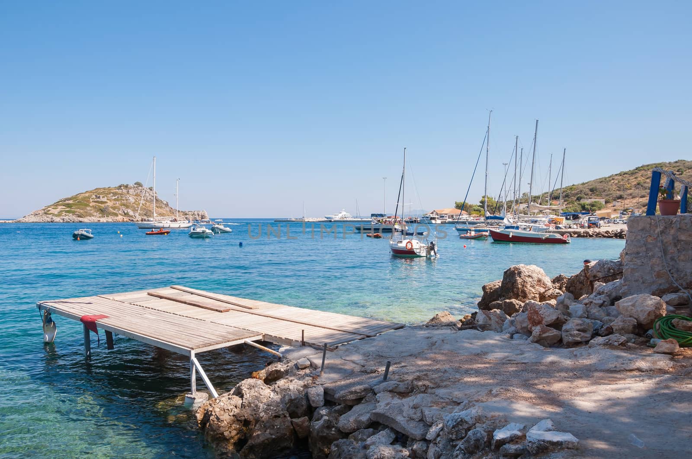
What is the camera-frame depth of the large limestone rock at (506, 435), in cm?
425.4
